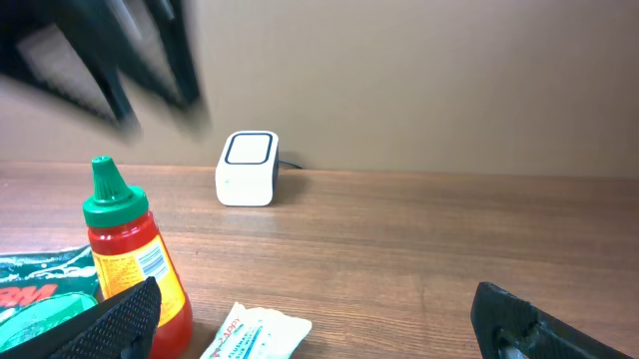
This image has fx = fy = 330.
is the white scanner @ (250, 159) left of the jaws
1) Yes 2) No
=> 1
what sideways move puts the gripper in line with the round green lid @ (116, 204)?
1) 0.137 m to the left 2) 0.137 m to the right
=> 1
Please estimate how far the white scanner @ (250, 159) lies ahead of the gripper tips along its pointing axis.
1) 0.220 m 2) 0.117 m 3) 0.773 m 4) 0.412 m
=> 4
